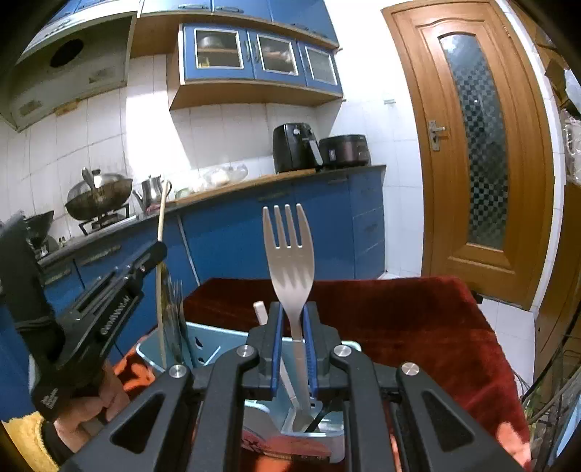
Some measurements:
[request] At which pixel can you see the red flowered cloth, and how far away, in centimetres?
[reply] x=399, y=319, 29.0 centimeters
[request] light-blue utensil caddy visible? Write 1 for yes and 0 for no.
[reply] 1
